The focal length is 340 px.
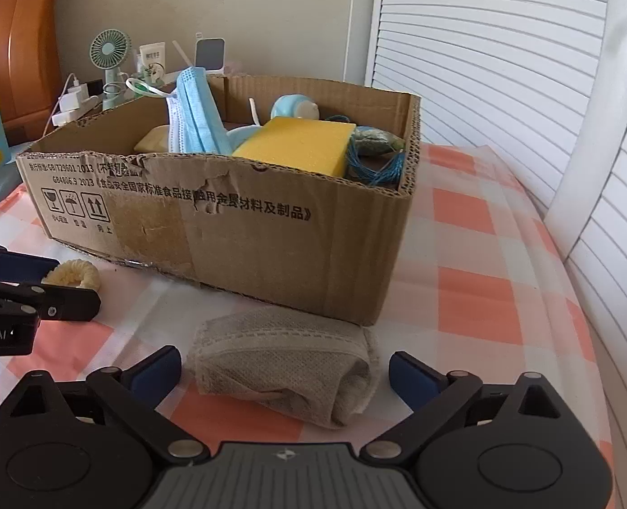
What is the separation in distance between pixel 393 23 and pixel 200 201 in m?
0.785

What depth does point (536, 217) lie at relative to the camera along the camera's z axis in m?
0.281

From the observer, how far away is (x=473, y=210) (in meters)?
0.267

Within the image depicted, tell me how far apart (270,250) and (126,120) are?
22.1 cm

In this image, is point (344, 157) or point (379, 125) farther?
point (379, 125)

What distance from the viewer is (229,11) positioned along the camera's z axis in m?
0.702

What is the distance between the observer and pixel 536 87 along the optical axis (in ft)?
1.007

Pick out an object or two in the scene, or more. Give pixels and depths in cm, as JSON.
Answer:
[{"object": "box", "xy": [252, 218], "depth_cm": 13.4}, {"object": "folded grey cloth", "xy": [283, 362], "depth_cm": 12.3}, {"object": "scrunchie", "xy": [74, 274], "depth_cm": 16.2}]

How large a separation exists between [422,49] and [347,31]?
33.9 centimetres

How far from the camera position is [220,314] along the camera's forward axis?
167mm

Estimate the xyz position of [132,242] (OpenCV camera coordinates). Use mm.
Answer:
(-101, -8, 168)

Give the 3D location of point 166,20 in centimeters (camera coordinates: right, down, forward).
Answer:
(-37.5, -64.0, 67.4)

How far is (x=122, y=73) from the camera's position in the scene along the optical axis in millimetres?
598

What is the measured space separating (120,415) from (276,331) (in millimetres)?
79

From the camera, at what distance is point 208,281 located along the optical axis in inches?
6.65

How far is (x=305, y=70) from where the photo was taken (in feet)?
2.807

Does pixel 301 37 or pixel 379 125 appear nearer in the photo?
pixel 379 125

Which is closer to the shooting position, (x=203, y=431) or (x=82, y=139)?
(x=203, y=431)
